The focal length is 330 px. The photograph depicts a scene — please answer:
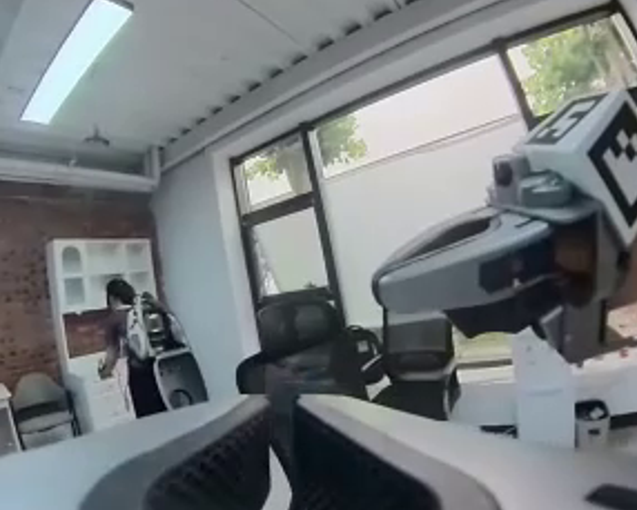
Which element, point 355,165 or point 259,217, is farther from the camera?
point 259,217

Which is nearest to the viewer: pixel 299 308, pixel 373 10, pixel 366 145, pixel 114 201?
pixel 299 308

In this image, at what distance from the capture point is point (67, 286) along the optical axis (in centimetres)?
243.8

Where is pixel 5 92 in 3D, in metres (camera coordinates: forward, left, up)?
(1.631, 2.208, 1.146)

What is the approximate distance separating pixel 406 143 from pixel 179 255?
248.2cm

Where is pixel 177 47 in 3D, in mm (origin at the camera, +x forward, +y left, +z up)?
(1865, 914, 1378)

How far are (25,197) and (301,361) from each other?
3034 mm

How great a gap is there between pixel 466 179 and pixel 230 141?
2.043 meters

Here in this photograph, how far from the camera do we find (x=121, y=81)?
2.018 metres

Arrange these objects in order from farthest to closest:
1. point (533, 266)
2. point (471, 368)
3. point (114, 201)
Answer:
point (114, 201)
point (471, 368)
point (533, 266)

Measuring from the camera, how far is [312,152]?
9.267 feet

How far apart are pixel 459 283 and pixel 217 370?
11.075ft

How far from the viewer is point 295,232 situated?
10.011 ft

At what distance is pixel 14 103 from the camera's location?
70.23 inches

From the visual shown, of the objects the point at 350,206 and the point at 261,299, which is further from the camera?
the point at 261,299

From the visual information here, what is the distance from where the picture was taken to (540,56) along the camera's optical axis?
1.935 meters

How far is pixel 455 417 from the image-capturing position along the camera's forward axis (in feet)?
6.692

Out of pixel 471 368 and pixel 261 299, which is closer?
pixel 471 368

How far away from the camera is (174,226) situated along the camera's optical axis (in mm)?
3388

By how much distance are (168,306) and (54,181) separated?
1.776 meters

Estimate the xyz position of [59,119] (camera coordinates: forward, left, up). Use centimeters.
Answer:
(219.2, 215.8, 113.0)

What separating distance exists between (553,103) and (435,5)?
1.022 metres

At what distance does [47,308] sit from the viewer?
8.065 ft
